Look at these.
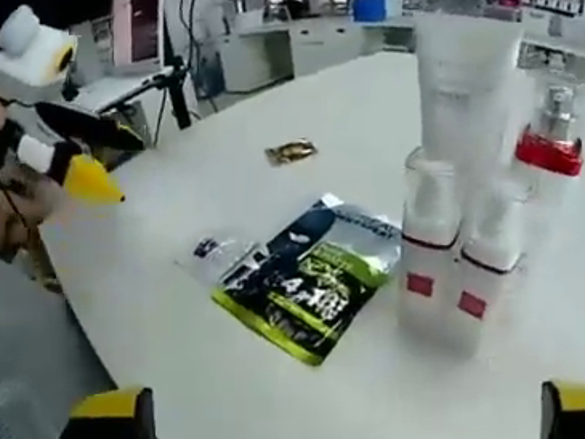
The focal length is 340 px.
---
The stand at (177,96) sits 31.1 inches from the camera.
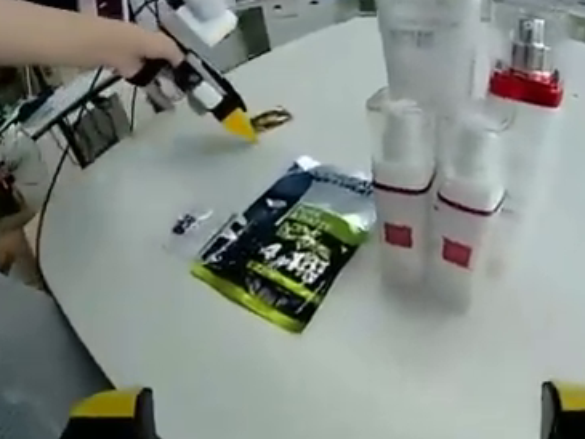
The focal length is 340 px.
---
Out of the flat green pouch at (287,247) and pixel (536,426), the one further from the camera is the flat green pouch at (287,247).
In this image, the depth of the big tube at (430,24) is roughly 5.4 inches.
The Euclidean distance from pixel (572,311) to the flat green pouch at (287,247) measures 8.1 inches.
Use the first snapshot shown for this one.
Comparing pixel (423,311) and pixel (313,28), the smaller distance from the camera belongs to pixel (423,311).
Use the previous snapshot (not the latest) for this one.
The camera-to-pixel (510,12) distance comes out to 108.3 inches.
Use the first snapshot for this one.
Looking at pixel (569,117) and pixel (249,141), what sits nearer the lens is pixel (569,117).
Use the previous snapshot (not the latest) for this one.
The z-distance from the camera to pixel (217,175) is 18.0 inches.
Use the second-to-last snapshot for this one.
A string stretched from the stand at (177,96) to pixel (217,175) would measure 18.0 inches.
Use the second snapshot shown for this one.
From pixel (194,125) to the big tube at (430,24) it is 17.5 inches.
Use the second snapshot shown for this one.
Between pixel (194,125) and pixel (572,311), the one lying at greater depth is pixel (194,125).
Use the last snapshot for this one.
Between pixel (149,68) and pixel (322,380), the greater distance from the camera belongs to pixel (149,68).
